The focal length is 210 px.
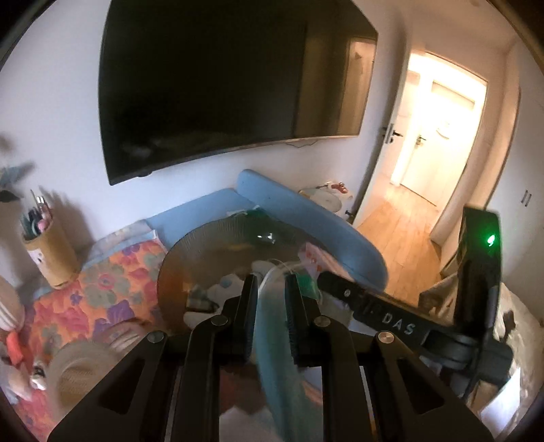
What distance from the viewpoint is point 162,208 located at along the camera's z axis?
455 mm

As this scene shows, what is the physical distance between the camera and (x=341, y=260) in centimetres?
42.3

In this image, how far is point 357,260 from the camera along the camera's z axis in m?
0.397

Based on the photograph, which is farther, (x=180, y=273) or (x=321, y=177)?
(x=321, y=177)

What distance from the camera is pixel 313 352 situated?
6.5cm

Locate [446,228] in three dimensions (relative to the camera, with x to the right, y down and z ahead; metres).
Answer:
(2.084, 0.017, 1.807)

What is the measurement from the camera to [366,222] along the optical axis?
2.061 meters

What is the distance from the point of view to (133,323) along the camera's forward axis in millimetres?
240

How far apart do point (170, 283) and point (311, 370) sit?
225mm

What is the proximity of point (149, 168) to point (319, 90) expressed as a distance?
479 mm

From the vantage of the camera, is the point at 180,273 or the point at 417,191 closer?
the point at 180,273

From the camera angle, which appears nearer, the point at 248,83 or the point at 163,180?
the point at 248,83

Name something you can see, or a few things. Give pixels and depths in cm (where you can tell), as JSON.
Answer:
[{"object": "teal pouch", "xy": [282, 360]}, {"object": "round brown basket", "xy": [184, 269], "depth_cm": 27.1}]

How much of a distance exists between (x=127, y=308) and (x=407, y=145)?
3680 mm

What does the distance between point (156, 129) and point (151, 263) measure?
0.230 metres

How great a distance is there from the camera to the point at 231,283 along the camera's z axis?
0.266m

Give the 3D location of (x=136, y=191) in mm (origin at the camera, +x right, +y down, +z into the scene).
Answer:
(-285, -77, 378)

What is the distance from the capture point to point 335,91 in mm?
537
